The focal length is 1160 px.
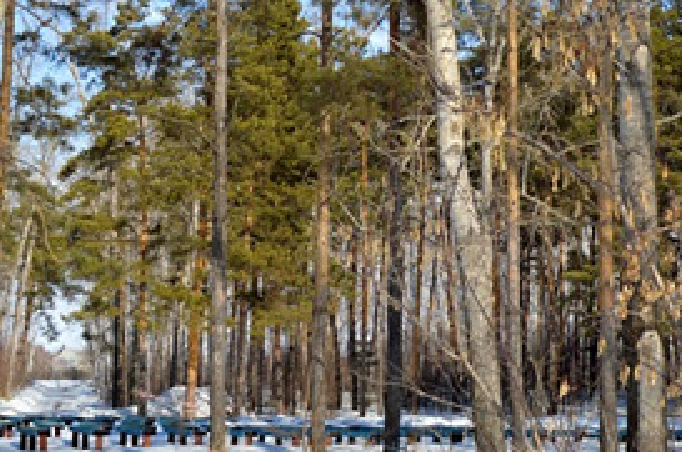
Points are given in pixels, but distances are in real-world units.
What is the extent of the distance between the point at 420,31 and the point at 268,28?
44.6 ft

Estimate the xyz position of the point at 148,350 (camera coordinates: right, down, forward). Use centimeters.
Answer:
(-836, 547, 5218)

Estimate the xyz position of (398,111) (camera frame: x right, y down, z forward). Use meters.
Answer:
(0.90, -1.78, 18.06)

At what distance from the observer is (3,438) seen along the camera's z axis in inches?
923

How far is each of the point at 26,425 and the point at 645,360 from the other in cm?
2027

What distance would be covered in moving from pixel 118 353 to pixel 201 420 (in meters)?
9.71

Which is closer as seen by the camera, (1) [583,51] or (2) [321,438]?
(1) [583,51]

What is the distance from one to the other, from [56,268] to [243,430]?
1574 cm

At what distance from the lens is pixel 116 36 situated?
30.1 meters

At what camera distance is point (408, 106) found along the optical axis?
16.7 m

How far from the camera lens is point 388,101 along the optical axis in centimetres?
1773

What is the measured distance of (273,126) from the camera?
31.0m

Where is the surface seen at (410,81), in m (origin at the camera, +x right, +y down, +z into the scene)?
(1.00, -2.05, 16.44)

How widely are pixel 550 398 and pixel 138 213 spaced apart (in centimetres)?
2807

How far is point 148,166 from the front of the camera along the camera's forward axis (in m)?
30.5

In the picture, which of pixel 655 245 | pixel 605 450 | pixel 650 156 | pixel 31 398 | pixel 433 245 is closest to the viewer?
pixel 655 245

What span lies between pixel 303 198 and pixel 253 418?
20.7ft

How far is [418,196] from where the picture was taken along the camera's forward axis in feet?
22.6

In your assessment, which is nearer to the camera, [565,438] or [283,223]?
[565,438]

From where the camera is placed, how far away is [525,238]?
3490cm

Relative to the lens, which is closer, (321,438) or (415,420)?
(321,438)

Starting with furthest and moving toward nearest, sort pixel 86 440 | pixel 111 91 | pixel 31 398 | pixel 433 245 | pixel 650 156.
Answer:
1. pixel 31 398
2. pixel 111 91
3. pixel 86 440
4. pixel 650 156
5. pixel 433 245

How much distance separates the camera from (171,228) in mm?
32420
